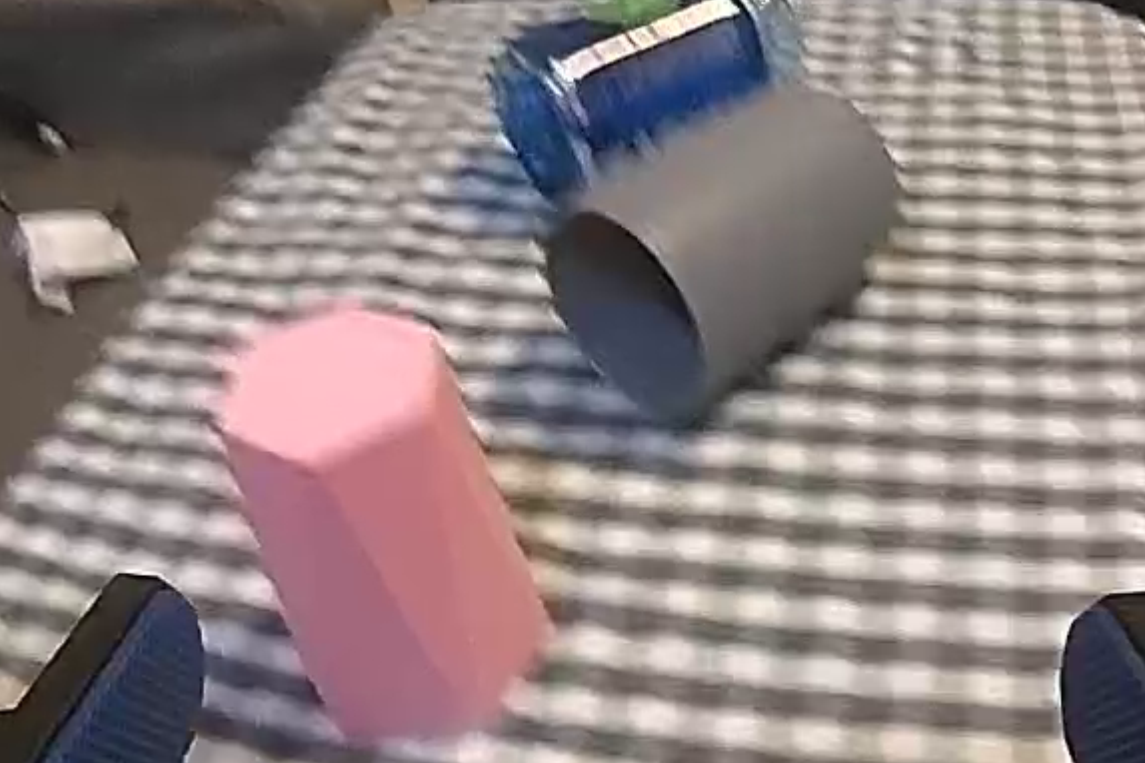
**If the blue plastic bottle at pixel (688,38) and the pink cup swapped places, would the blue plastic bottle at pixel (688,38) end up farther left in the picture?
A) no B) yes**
B)

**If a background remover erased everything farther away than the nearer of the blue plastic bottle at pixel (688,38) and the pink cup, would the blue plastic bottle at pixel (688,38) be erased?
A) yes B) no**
A)

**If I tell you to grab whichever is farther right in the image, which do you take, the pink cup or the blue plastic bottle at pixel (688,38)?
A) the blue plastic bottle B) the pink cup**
A)

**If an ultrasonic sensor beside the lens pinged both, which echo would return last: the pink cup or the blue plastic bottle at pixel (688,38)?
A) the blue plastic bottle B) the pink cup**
A)

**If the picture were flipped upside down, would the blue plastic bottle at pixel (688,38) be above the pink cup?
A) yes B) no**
B)

